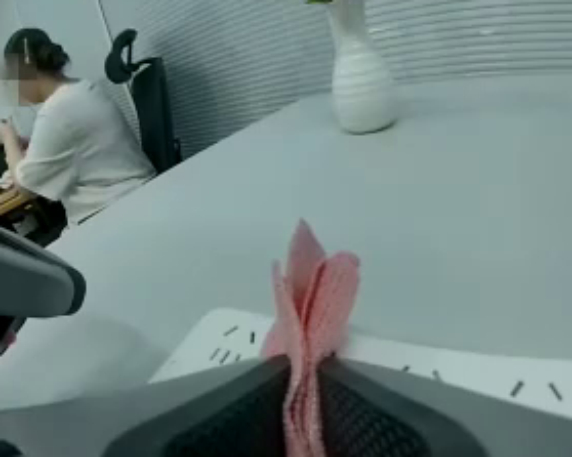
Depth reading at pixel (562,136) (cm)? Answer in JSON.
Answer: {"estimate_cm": 27.8}
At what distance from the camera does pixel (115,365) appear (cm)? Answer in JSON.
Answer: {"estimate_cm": 19.7}
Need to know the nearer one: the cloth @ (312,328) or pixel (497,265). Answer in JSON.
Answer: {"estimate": "cloth @ (312,328)"}
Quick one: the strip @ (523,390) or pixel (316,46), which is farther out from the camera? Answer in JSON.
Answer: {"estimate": "pixel (316,46)"}
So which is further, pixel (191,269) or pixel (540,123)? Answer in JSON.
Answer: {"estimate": "pixel (540,123)"}
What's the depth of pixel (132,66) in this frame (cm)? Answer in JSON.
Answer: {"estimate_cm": 107.6}
